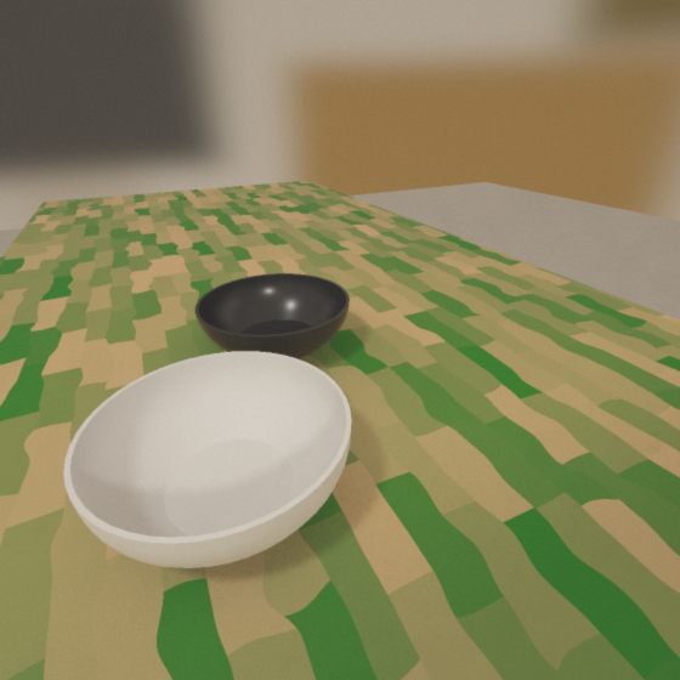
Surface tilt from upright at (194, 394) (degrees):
28
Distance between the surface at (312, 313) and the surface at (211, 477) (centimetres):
22
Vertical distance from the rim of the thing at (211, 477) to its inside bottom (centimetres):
5
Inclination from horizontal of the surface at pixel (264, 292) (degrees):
63
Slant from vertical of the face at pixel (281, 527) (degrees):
8
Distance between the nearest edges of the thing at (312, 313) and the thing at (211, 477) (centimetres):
3
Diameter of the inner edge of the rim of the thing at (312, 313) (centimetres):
14
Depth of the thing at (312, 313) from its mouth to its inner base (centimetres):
4
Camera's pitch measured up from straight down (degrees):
60
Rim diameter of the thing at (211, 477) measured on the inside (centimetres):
15
